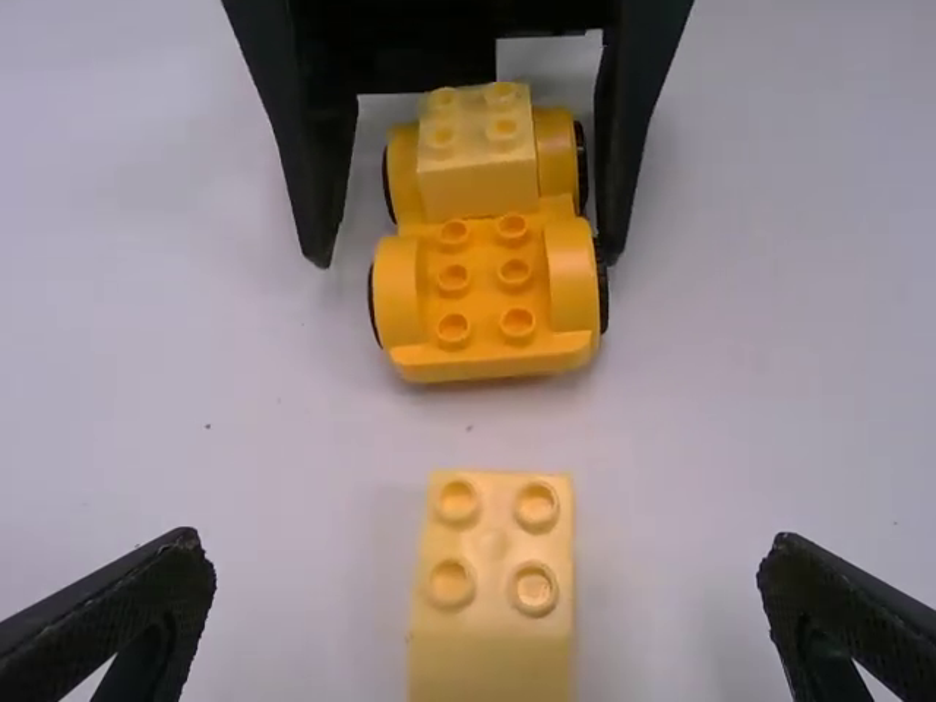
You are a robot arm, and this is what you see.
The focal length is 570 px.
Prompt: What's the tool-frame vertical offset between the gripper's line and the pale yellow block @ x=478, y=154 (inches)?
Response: A correction of 2.1 inches up.

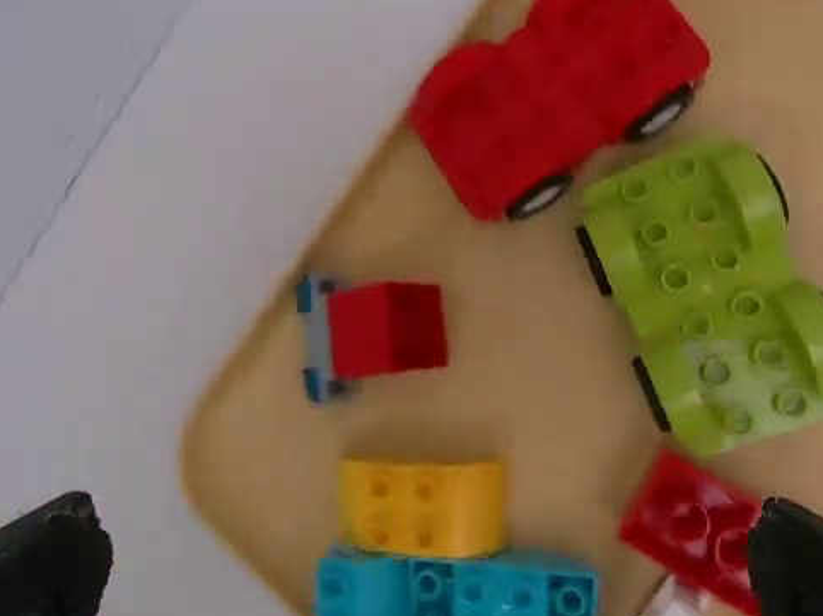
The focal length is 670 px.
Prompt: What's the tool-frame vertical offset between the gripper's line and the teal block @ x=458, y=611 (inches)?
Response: A correction of 5.2 inches down.

